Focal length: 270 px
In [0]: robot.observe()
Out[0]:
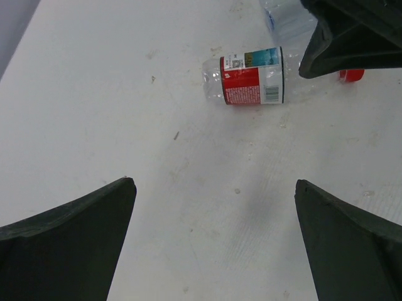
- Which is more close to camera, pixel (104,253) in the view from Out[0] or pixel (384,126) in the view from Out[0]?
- pixel (104,253) in the view from Out[0]
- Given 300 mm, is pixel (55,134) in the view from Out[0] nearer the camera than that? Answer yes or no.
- no
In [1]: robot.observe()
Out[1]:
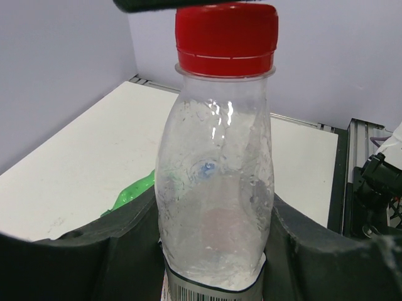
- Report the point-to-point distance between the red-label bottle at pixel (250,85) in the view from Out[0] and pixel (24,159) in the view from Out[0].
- 381 mm
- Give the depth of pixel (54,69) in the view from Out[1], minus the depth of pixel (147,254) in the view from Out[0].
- 339 mm
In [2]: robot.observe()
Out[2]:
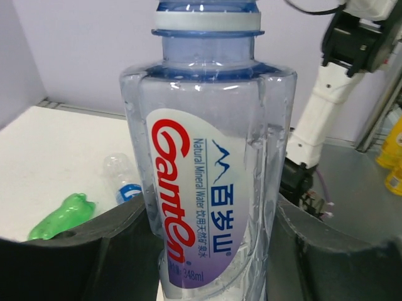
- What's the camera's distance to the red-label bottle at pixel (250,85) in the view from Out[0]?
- 285 mm
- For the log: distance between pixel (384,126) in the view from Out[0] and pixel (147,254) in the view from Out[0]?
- 324 mm
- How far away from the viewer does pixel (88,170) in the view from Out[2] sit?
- 687 mm
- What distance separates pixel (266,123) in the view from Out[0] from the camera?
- 327 mm
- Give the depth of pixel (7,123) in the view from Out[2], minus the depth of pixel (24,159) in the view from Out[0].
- 361 mm
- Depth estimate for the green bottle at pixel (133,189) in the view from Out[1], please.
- 536 mm
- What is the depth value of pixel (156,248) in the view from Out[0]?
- 353 mm
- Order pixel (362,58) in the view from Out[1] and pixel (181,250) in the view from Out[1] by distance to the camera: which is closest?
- pixel (181,250) in the view from Out[1]
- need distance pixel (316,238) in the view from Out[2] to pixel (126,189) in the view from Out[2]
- 534 mm
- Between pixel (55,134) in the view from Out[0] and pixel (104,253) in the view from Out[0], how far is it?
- 376 mm
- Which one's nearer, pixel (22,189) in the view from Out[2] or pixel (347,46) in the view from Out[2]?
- pixel (347,46) in the view from Out[2]
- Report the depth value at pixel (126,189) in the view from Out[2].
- 568 mm
